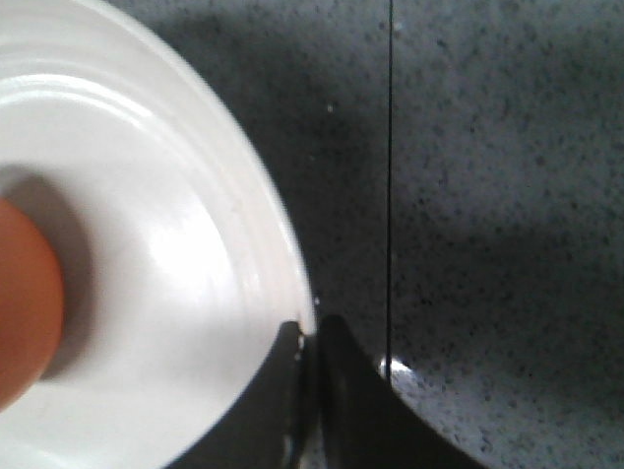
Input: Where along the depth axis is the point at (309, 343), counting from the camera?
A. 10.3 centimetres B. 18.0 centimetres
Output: A
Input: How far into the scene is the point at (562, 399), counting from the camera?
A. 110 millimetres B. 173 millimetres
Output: B
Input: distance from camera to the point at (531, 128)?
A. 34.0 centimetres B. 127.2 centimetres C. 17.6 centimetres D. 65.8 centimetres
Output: C
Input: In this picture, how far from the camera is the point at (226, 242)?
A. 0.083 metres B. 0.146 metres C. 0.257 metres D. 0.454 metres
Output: B
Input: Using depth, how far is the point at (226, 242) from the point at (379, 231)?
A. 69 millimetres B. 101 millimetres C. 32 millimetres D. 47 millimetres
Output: A
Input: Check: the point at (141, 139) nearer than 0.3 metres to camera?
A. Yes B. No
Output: A
